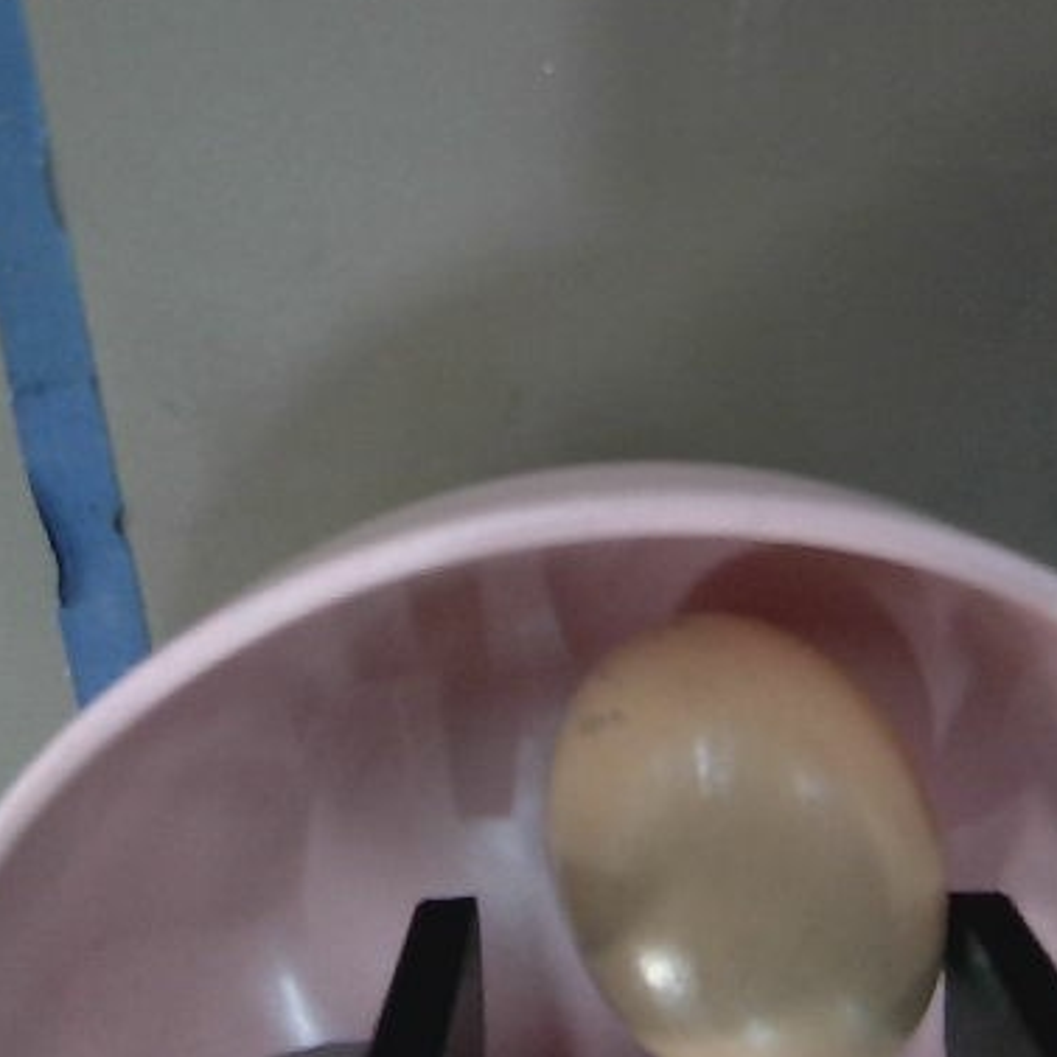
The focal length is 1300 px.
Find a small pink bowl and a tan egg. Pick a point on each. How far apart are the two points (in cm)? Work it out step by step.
Small pink bowl: pixel (180, 904), depth ≈ 14.1 cm
Tan egg: pixel (747, 859), depth ≈ 12.8 cm
Difference in the image plane ≈ 6.1 cm
Depth difference = 14.1 - 12.8 = 1.3 cm
Total distance = sqrt(difference in the image plane^2 + depth difference^2) = sqrt(6.1^2 + 1.3^2) = 6.2 cm
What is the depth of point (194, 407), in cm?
14.8
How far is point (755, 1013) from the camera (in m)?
0.131
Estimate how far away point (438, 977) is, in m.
0.130
